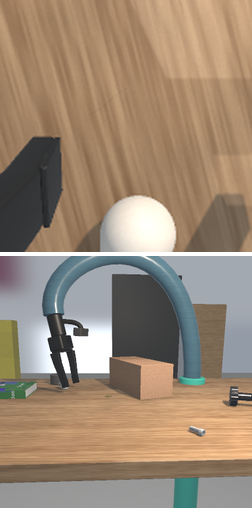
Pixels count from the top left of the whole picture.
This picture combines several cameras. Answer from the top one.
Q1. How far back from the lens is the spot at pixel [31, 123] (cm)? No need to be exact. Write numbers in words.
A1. Sixteen centimetres.

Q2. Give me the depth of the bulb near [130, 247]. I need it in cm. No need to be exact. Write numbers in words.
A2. Fourteen centimetres.

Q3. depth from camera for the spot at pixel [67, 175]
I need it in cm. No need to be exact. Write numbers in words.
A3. Sixteen centimetres.

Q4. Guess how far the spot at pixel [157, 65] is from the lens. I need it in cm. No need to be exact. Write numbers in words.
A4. Sixteen centimetres.

